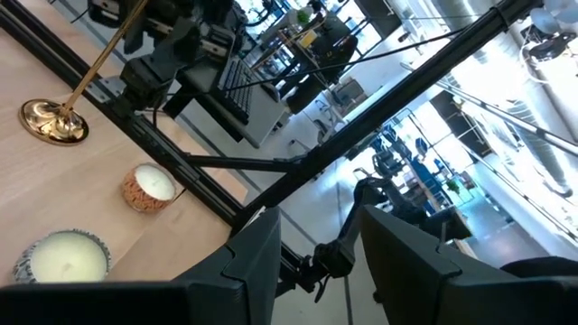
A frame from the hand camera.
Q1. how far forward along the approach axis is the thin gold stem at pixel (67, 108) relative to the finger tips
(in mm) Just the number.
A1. 265

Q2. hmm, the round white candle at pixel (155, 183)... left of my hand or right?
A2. left

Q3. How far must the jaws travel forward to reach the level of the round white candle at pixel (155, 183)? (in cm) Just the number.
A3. 24.2

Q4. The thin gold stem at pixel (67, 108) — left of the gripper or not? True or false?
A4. True

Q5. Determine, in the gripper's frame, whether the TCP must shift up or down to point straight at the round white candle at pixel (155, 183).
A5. down

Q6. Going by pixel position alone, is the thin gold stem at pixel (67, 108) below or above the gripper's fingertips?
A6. Above

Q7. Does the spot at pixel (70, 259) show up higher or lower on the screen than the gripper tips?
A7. Lower

